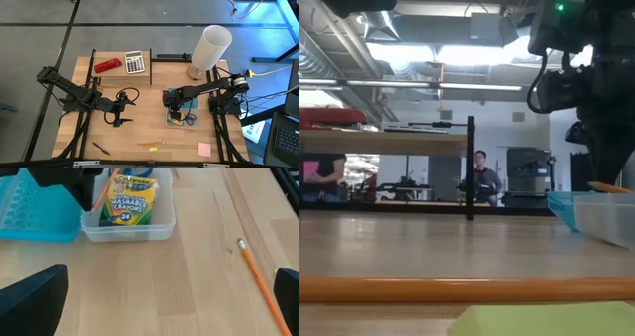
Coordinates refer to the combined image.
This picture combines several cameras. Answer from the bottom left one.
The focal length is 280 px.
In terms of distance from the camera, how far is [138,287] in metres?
0.37

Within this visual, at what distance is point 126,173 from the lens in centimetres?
48.2

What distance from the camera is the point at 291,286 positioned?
0.10m

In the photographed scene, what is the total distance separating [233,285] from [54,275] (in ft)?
1.02

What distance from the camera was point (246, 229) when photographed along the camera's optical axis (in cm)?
42.6

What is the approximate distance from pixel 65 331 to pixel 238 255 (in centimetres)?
24.5

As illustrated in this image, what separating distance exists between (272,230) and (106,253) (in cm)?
24.8

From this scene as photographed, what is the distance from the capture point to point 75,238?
411mm

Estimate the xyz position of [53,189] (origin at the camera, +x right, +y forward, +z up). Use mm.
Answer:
(-162, 472, 106)

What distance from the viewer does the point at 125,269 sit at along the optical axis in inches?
15.20

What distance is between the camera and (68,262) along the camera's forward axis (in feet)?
1.29

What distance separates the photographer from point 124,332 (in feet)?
1.10

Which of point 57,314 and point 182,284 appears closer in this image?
point 57,314

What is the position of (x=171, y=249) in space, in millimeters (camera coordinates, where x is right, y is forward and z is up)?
(31, 405, 4)

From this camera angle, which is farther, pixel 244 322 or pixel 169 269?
pixel 169 269

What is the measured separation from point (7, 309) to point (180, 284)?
31.1 cm

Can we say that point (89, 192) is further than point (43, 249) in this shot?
No
